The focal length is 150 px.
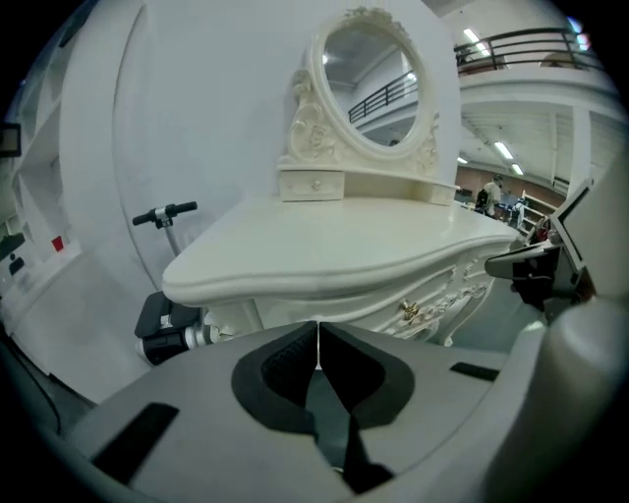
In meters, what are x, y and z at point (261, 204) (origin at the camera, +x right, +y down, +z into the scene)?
(-0.140, -0.113, 0.357)

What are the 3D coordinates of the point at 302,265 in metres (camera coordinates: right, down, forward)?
(-0.013, 0.015, 0.130)

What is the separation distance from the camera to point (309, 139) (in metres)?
0.395

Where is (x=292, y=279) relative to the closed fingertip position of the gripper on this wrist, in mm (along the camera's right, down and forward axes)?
(-28, -28, 10)

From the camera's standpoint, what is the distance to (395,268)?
134 millimetres

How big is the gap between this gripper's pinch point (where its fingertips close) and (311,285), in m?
0.028

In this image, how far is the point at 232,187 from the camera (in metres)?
0.433

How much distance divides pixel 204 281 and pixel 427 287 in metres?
0.291

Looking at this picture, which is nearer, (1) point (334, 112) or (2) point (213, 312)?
(2) point (213, 312)

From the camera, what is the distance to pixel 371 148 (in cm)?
44.3

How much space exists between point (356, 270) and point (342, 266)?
0.013 metres

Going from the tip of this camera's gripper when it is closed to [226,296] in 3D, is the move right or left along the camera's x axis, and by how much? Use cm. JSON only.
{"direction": "left", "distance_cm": 8.6}

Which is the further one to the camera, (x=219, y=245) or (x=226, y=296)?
(x=219, y=245)

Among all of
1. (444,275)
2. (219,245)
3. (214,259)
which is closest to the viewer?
(214,259)

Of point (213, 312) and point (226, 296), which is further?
point (213, 312)

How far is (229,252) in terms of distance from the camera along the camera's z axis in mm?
146

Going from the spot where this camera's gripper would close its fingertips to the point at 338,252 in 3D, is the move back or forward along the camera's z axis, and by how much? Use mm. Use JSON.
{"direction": "forward", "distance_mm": 41}

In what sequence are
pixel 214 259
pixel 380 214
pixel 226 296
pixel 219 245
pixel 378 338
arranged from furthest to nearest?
1. pixel 380 214
2. pixel 219 245
3. pixel 214 259
4. pixel 226 296
5. pixel 378 338

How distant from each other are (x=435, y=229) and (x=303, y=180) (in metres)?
0.308

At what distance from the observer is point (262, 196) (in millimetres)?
459

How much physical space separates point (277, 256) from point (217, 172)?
1.506 feet

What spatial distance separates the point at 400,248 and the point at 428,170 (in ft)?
2.106

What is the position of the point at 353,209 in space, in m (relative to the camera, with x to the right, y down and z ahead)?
(0.079, -0.086, 0.313)

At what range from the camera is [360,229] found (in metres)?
0.208

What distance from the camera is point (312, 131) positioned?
38.4 cm

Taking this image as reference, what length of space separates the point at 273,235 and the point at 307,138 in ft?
1.251

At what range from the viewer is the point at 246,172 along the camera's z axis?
423 mm
